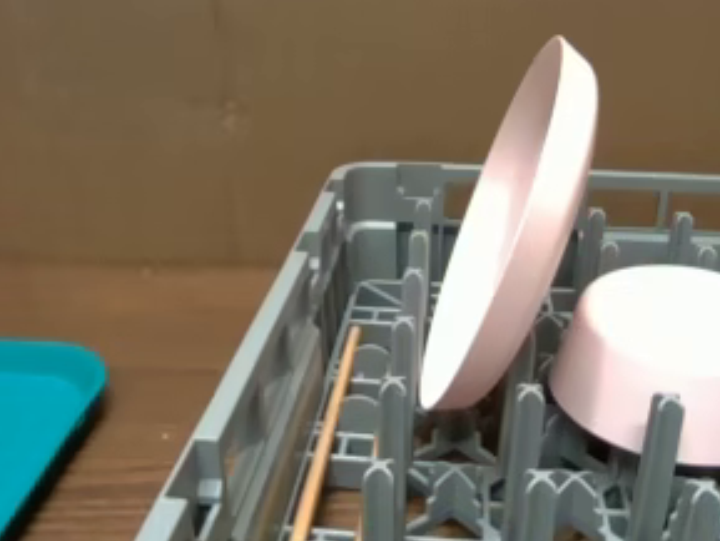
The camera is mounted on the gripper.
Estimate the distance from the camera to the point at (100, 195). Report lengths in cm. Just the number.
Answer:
64
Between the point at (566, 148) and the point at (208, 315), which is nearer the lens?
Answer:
point at (566, 148)
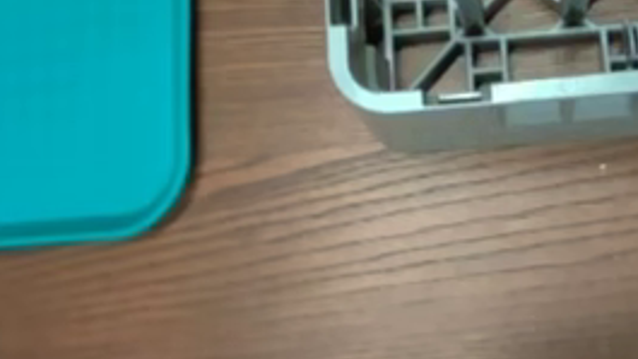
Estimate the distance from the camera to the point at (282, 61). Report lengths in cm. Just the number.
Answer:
45
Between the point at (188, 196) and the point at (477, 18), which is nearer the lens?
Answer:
point at (477, 18)
